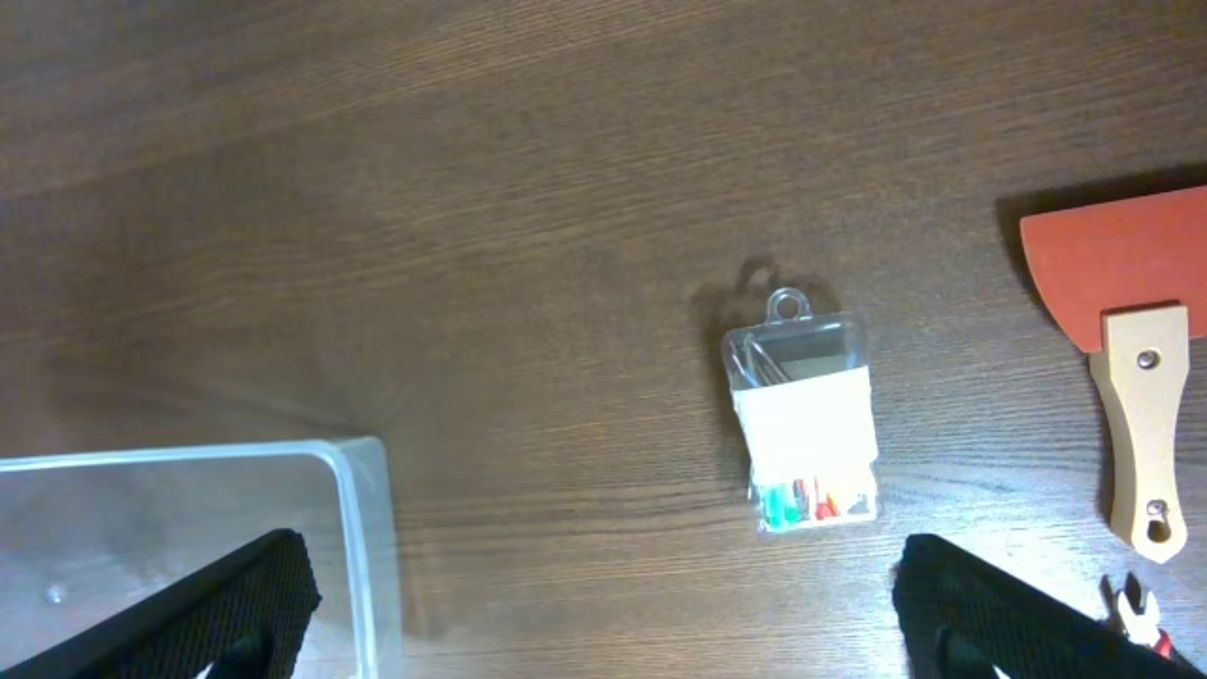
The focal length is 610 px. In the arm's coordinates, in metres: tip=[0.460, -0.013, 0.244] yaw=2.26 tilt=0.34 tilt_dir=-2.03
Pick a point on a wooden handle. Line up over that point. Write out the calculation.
Wooden handle: pixel (1141, 361)
Where the gripper would land: (664, 347)
Error right in the picture ≈ 0.232 m
Error up in the picture ≈ 0.002 m
Picture right, in the arm's axes = (cos(yaw), sin(yaw)) = (cos(2.26), sin(2.26)) = (-0.636, 0.772)
Picture up, in the arm's axes = (-sin(yaw), cos(yaw)) = (-0.772, -0.636)
Move = error right × picture right + error up × picture up = 0.232 × (-0.636, 0.772) + 0.002 × (-0.772, -0.636) = (-0.149, 0.178) m
Goal = tip + move = (0.460, -0.013) + (-0.149, 0.178) = (0.311, 0.165) m
Length of the move = √((-0.149)² + 0.178²) = 0.232 m
Already lined up (within 0.02 m)? 0.232 ≥ 0.02, so no
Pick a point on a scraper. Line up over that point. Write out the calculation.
Scraper: pixel (1117, 253)
Where the gripper would land: (664, 347)
Error right in the picture ≈ 0.216 m
Error up in the picture ≈ 0.054 m
Picture right, in the arm's axes = (cos(yaw), sin(yaw)) = (cos(2.26), sin(2.26)) = (-0.636, 0.772)
Picture up, in the arm's axes = (-sin(yaw), cos(yaw)) = (-0.772, -0.636)
Move = error right × picture right + error up × picture up = 0.216 × (-0.636, 0.772) + 0.054 × (-0.772, -0.636) = (-0.179, 0.132) m
Goal = tip + move = (0.460, -0.013) + (-0.179, 0.132) = (0.281, 0.119) m
Length of the move = √((-0.179)² + 0.132²) = 0.222 m
Already lined up (within 0.02 m)? 0.222 ≥ 0.02, so no
